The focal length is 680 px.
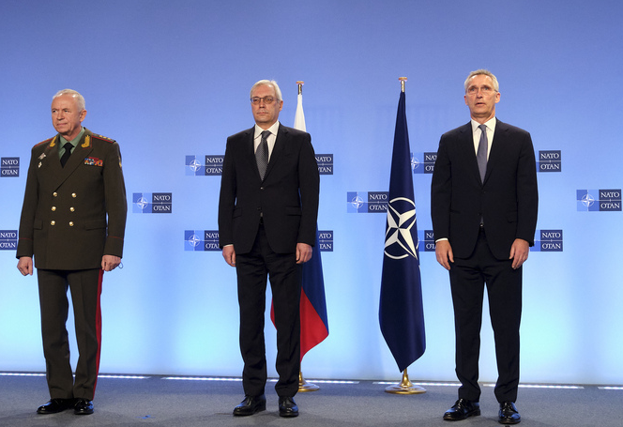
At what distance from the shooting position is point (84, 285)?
3.58 m

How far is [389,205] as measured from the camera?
4.56 metres

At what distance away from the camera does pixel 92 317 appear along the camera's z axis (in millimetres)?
3601

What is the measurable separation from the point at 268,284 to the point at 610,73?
291 cm

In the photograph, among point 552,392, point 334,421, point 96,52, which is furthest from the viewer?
point 96,52

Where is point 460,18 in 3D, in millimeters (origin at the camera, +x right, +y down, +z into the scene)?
(1094, -1438, 4987)

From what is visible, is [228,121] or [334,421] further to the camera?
[228,121]

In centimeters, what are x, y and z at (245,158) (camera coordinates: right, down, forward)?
(-36, -30, 363)

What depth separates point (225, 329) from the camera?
502 centimetres

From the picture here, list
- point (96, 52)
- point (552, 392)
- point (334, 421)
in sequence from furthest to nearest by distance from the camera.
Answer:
point (96, 52)
point (552, 392)
point (334, 421)

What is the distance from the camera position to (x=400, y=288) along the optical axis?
4449mm

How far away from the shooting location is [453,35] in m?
4.99

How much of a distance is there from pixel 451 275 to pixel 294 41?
2.44m

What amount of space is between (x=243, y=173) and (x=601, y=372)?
291 cm

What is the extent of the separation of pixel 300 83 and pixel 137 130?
1366 millimetres

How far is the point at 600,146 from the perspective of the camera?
15.7 ft

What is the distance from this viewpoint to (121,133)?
521 cm

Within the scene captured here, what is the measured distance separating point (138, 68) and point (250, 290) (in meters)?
2.49

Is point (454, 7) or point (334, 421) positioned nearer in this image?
point (334, 421)

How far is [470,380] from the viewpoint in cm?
341

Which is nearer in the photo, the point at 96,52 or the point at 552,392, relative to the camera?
the point at 552,392

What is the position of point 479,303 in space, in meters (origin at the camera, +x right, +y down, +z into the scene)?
(0.86, 0.46, 3.47)

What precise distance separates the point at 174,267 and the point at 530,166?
2.80 meters
